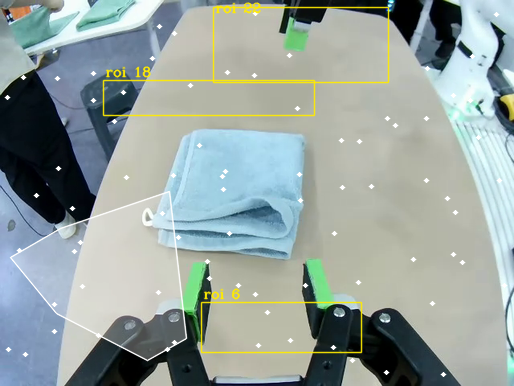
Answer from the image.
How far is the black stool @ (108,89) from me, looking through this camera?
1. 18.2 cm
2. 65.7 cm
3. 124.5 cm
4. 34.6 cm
3
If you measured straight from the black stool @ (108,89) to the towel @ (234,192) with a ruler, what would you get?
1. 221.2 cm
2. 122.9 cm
2
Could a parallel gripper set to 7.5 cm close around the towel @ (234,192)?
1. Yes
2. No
2
